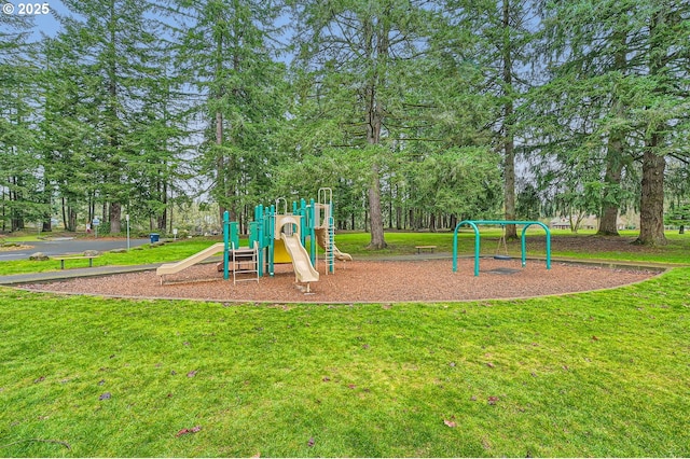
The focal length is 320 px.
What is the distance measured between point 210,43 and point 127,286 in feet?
64.3

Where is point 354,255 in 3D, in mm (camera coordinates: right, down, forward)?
(378, 1089, 13258)

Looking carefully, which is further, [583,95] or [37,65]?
[37,65]

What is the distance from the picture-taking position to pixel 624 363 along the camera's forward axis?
136 inches

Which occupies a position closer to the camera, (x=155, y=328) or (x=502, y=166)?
(x=155, y=328)

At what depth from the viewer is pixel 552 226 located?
6344 centimetres

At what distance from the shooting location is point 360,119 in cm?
1486

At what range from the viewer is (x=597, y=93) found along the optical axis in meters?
12.3

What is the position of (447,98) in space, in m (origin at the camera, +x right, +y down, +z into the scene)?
(4.19, -5.33, 13.08)

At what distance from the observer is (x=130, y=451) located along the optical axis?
7.18 ft

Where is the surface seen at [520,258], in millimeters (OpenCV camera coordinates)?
(6555, 1069, 12031)

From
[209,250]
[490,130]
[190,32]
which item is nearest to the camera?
[209,250]

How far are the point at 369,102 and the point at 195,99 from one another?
1614cm

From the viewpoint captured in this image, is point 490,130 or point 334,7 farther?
point 490,130

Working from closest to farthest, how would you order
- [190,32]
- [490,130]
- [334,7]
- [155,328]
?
[155,328] < [334,7] < [490,130] < [190,32]

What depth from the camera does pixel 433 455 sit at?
2156 mm

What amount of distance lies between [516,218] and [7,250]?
26.3 m

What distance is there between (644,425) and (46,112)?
3676 cm

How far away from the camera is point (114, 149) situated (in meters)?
25.7

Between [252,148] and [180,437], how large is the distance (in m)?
21.6

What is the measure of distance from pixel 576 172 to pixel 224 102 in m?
19.2

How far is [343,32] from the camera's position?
13453 millimetres

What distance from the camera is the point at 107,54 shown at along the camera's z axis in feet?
84.3
